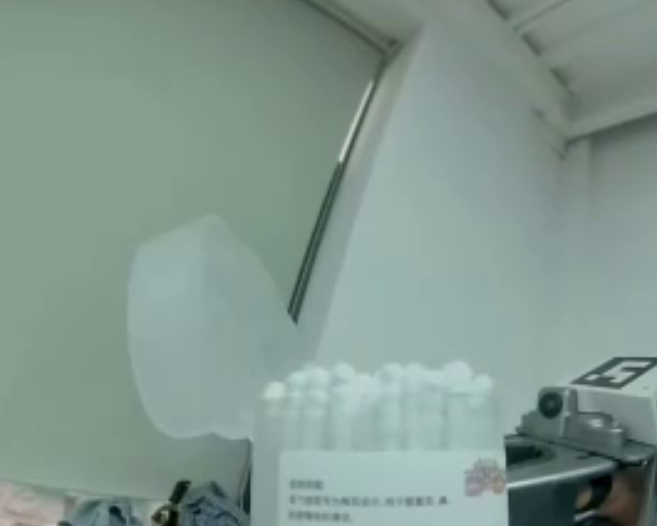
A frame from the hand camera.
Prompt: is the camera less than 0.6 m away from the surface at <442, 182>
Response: no

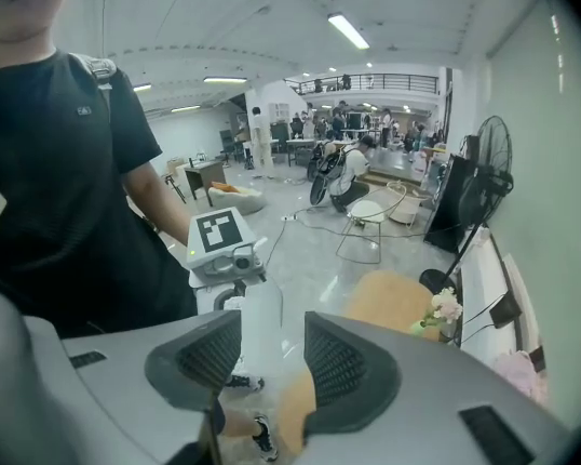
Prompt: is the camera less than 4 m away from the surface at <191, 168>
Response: yes

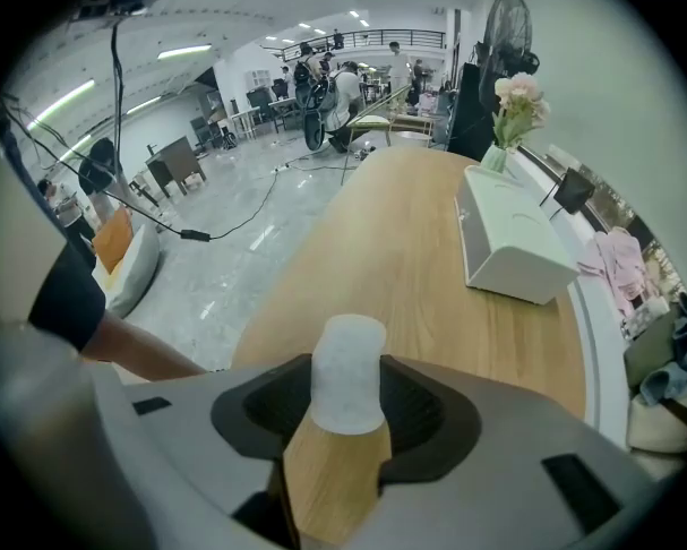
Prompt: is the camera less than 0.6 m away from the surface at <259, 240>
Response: no

